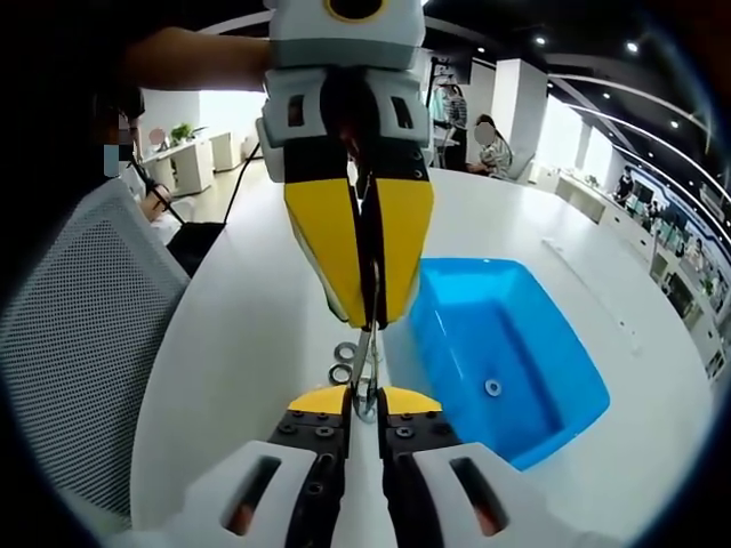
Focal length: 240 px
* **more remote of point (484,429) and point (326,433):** point (484,429)
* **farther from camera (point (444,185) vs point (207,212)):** point (207,212)
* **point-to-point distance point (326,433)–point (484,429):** 128 millimeters
